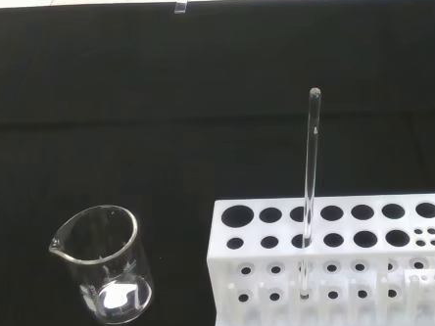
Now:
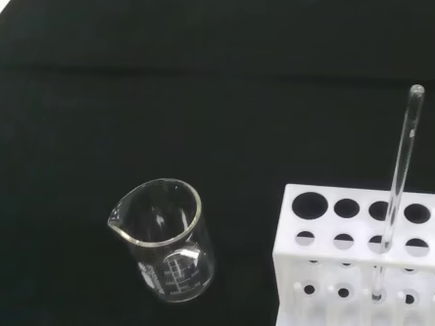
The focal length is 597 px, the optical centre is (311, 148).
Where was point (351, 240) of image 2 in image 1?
[276, 240]
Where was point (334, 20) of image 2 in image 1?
[250, 67]
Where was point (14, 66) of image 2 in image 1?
out of view
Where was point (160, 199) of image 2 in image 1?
[99, 224]
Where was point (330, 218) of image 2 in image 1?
[256, 225]
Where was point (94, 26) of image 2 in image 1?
[20, 88]
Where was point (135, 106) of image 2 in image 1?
[66, 155]
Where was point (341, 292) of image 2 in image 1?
[273, 296]
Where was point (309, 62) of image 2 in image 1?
[229, 104]
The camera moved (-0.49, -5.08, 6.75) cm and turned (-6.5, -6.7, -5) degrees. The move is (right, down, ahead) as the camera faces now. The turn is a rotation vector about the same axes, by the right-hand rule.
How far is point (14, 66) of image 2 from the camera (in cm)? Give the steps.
Same point in image 1: out of view, so can't triangulate
Estimated depth ≈ 77.4 cm
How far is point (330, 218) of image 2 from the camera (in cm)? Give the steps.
Same point in image 1: (256, 225)
Lens distortion: small
Without the rotation = (256, 225) rotated by (6.5, 6.7, 5) degrees = (323, 155)
Disparity in y = 155 - 218 = -63 px
Pixels from centre = 155 - 148 = 7 px
Depth = (focal length * move down - pixels from centre * move ahead) / disparity = (597 * (-5.08) - 7 * 6.75) / (-63) = (-3032.76 - 47.25) / (-63) = -3080.01 / (-63) = 48.9 cm
